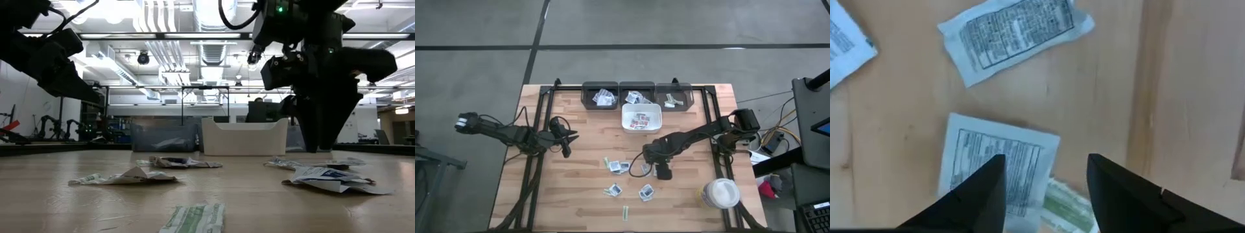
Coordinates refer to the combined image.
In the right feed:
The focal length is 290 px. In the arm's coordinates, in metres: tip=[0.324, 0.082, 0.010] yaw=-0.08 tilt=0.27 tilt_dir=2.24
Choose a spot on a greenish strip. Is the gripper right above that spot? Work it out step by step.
Greenish strip: pixel (1067, 208)
Where the gripper would land: (1056, 160)
Gap right in the picture ≈ 0.005 m
Gap up in the picture ≈ -0.024 m
Picture right, in the arm's axes = (cos(yaw), sin(yaw)) = (cos(-0.08), sin(-0.08)) = (0.997, -0.080)
Picture up, in the arm's axes = (-sin(yaw), cos(yaw)) = (0.080, 0.997)
Move = gap right * picture right + gap up * picture up = 0.005 * (0.997, -0.080) + (-0.024) * (0.080, 0.997) = (0.003, -0.024) m
Goal = tip + move = (0.324, 0.082) + (0.003, -0.024) = (0.327, 0.058) m
Length of the move = sqrt(0.003^2 + (-0.024)^2) = 0.024 m
Lined up (within 0.02 m)? 0.024 >= 0.02, so no
